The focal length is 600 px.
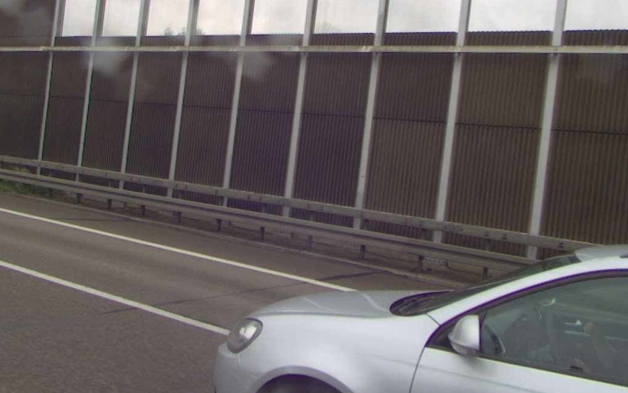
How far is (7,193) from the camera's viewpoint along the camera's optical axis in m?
18.9

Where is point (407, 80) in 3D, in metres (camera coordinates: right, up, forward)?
(2.17, 2.62, 14.20)

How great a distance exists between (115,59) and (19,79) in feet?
15.6

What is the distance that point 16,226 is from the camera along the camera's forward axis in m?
11.4

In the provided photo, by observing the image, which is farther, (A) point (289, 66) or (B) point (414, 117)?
(A) point (289, 66)

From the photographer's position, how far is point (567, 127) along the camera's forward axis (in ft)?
41.4

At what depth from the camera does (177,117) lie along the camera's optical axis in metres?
17.5

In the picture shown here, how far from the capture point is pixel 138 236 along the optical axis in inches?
488

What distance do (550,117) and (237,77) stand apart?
26.5 feet

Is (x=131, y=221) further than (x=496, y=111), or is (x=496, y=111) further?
(x=131, y=221)

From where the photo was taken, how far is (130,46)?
18.4 metres

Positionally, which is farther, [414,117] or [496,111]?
[414,117]

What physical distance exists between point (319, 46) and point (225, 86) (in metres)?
2.97

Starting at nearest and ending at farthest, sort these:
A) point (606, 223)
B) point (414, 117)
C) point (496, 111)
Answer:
1. point (606, 223)
2. point (496, 111)
3. point (414, 117)

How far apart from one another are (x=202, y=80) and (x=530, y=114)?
885 centimetres

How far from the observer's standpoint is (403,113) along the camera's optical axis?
1426cm

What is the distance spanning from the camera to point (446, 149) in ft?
45.3

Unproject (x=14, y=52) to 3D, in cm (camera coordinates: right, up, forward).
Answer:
(-1056, 488, 2055)

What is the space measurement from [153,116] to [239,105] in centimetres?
308

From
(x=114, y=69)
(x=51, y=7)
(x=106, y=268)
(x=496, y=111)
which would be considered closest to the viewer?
(x=106, y=268)

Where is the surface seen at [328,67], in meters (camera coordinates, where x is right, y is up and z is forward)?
(0.35, 3.12, 15.12)

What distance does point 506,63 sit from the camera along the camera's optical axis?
517 inches

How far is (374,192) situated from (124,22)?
398 inches
